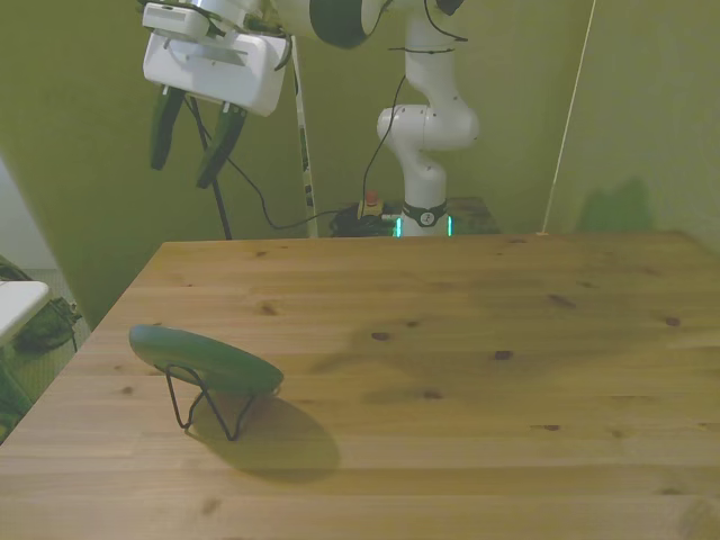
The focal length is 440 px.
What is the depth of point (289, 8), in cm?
53.7
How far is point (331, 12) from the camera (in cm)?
51.0
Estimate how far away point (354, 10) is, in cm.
51.1
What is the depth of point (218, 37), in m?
0.48
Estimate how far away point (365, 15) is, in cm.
52.1
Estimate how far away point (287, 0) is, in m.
0.53
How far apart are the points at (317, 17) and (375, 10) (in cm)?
7.1
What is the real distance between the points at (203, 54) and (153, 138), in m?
0.12
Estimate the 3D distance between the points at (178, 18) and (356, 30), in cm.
20.5
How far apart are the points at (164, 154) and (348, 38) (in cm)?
27.0
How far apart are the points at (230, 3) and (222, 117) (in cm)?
11.6
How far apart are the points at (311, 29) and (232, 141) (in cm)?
18.2
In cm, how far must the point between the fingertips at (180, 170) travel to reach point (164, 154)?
4.1
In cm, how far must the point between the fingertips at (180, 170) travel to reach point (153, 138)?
5.5
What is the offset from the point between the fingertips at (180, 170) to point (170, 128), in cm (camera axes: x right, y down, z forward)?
-1.7, -5.4, 1.2
